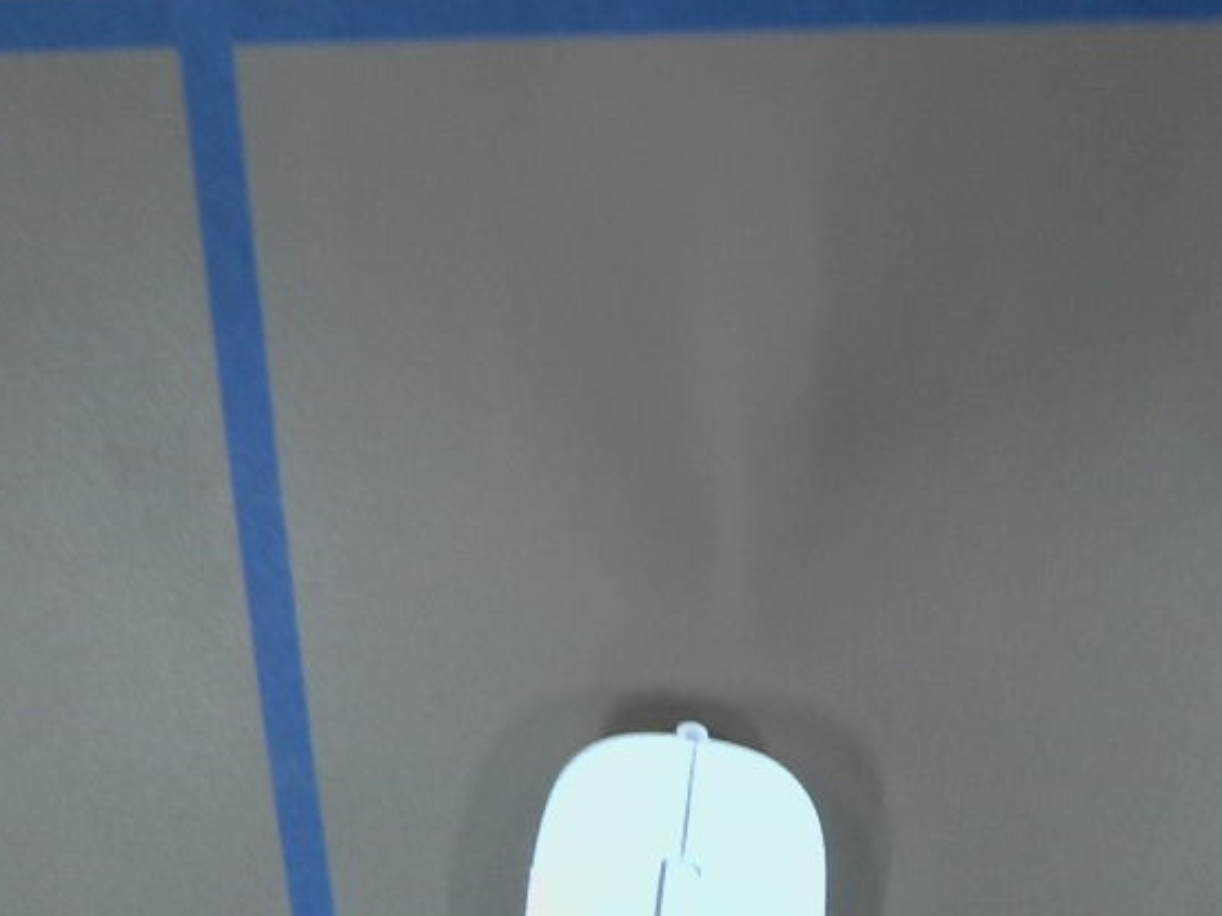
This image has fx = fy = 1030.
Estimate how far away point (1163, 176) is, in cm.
17.5
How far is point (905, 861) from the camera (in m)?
0.214
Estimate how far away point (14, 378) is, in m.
0.201
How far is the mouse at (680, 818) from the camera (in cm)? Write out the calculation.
Physical size ~ 5.4 cm
Endpoints: (542, 818), (819, 818)
Apparent size = 819 - 542 = 277 px
Distance from the camera = focal length * physical size / apparent size = 1030 * 5.4 / 277 = 20.1 cm
